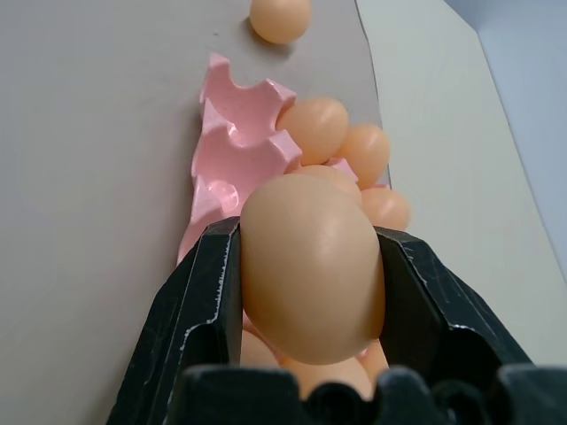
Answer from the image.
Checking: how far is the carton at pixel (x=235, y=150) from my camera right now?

Relative to the camera, the carton at pixel (x=235, y=150) sits at a depth of 183mm.

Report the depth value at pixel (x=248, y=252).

In this image, the depth of pixel (x=248, y=252) is roughly 84mm.

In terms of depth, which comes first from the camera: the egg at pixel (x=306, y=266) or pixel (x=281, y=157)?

Between the egg at pixel (x=306, y=266) and pixel (x=281, y=157), the one that comes first in depth is the egg at pixel (x=306, y=266).

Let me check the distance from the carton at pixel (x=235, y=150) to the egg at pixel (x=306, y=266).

The egg at pixel (x=306, y=266) lies at a distance from the carton at pixel (x=235, y=150) of about 117mm.

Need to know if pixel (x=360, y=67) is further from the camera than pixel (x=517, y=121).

no

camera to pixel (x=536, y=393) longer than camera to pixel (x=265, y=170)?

no

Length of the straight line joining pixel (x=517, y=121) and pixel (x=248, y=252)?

The Euclidean distance from pixel (x=517, y=121) to pixel (x=248, y=252) measures 645mm.

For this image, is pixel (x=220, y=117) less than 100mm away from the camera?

no

